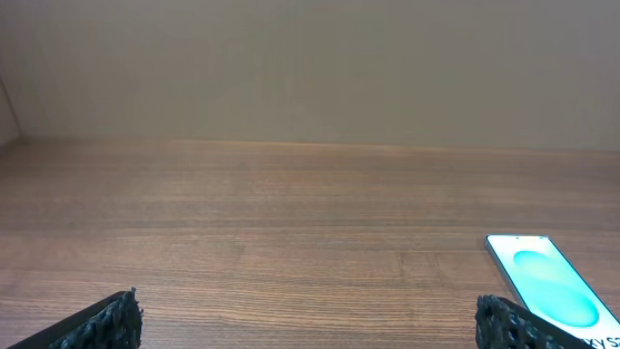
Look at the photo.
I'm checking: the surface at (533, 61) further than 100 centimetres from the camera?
No

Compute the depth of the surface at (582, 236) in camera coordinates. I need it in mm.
403

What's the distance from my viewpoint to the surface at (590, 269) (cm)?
35.7

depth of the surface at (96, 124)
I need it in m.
0.646

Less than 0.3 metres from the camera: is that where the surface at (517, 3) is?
No

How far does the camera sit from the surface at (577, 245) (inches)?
15.3

